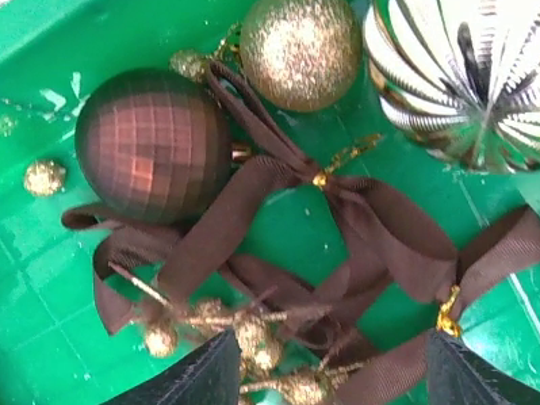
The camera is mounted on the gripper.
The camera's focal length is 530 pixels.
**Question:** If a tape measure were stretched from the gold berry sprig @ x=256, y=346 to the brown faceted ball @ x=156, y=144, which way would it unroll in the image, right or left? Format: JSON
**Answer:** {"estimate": "left"}

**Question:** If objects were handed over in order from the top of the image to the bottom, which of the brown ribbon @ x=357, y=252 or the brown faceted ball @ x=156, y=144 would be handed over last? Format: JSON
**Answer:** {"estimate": "the brown ribbon"}

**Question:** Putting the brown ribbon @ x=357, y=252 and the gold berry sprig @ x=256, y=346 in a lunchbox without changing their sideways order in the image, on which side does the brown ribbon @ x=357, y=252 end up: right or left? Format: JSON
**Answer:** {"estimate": "right"}

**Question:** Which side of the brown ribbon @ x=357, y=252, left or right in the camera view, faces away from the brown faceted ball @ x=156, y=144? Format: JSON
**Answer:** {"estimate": "right"}

